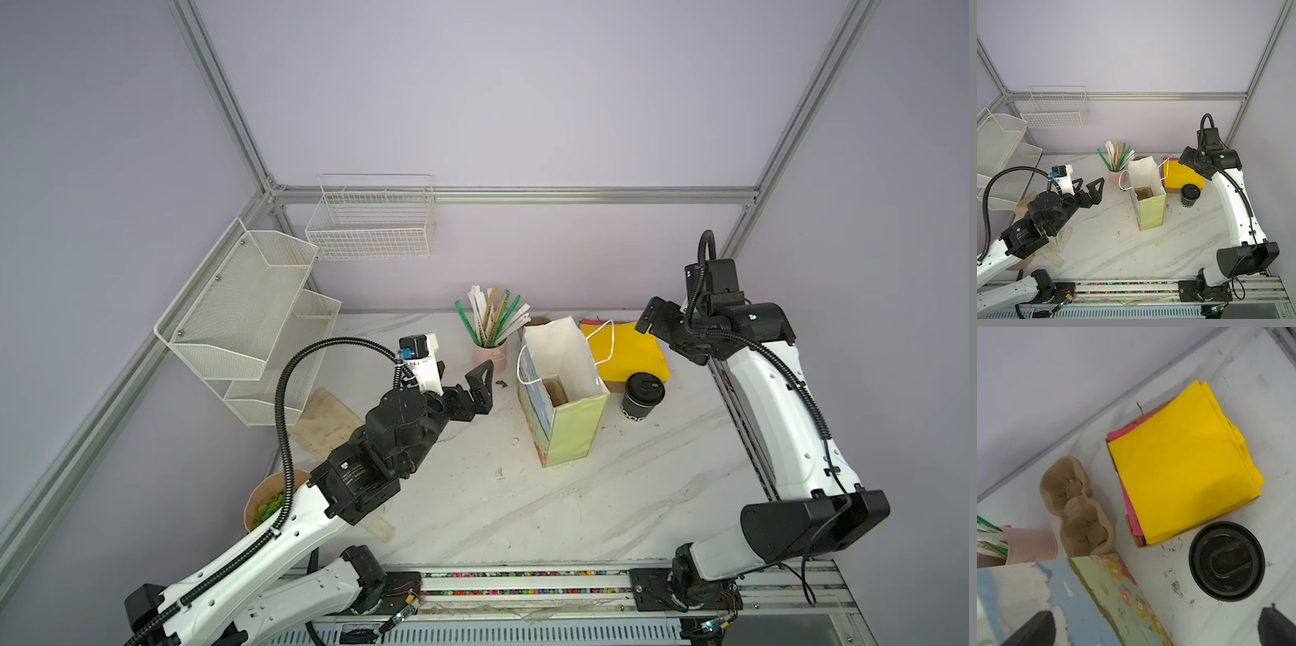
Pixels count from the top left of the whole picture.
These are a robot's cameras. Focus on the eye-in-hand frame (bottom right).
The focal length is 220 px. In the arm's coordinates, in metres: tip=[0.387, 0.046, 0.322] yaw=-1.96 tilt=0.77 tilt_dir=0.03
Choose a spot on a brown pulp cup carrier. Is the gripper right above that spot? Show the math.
Brown pulp cup carrier: pixel (1075, 506)
Going straight down, the gripper lands at: (1208, 574)
Offset right in the image ≈ -0.252 m
Offset up in the image ≈ 0.103 m
Image right, in the arm's axes = (cos(yaw), sin(yaw)) = (cos(-1.96), sin(-1.96)) = (-0.379, -0.925)
Image up, in the arm's axes = (-sin(yaw), cos(yaw)) = (0.925, -0.379)
Move = offset right × image right + offset up × image up = -0.252 × (-0.379, -0.925) + 0.103 × (0.925, -0.379) = (0.191, 0.194) m
Target = tip + move = (0.387, 0.046) + (0.191, 0.194) = (0.578, 0.240) m
Distance to move = √(0.191² + 0.194²) = 0.272 m
Lined up (within 0.02 m)? 0.272 ≥ 0.02, so no
